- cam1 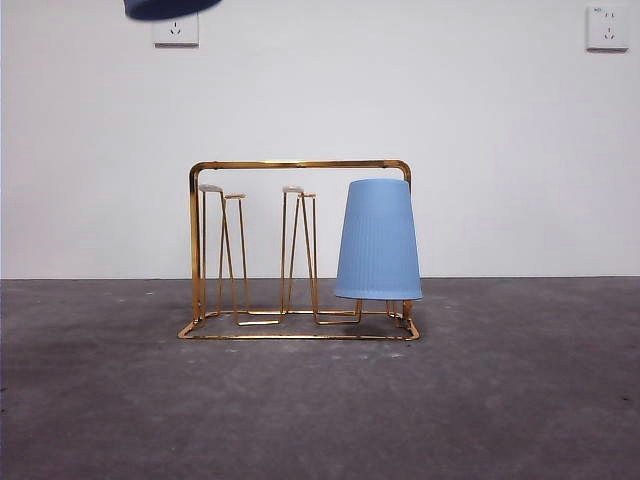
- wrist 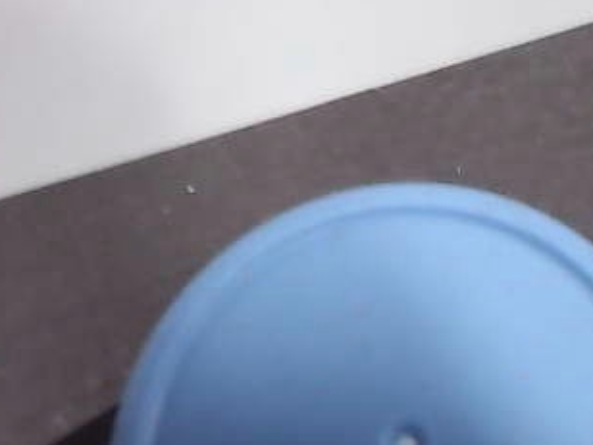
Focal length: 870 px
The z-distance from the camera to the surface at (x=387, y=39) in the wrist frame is 77.4 centimetres.
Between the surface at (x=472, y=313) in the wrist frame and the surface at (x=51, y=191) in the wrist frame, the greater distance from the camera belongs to the surface at (x=51, y=191) in the wrist frame.
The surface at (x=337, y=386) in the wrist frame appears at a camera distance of 8.9 centimetres.
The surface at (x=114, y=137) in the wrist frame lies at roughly 72.0 centimetres from the camera.
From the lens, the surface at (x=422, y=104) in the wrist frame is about 77.4 centimetres away.
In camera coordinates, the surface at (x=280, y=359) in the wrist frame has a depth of 9.1 centimetres.
